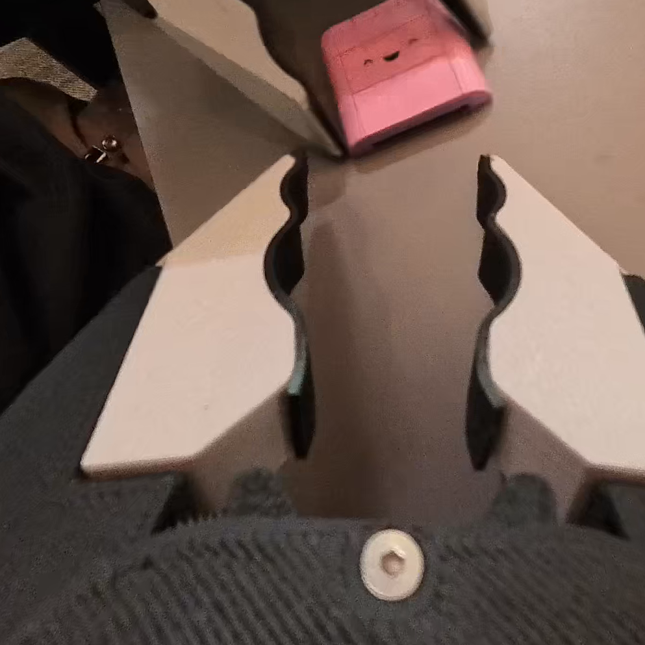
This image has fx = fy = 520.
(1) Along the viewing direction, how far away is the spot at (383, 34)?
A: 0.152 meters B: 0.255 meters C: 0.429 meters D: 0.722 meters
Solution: A
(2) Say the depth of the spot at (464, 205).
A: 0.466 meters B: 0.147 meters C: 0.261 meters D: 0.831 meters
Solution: B
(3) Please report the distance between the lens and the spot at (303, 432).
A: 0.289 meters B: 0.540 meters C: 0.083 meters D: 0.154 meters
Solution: C
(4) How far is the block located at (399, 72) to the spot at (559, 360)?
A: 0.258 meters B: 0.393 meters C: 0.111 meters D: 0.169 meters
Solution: C
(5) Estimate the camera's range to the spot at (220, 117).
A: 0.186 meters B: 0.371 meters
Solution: A
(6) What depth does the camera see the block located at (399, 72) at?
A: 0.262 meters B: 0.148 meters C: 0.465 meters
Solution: B
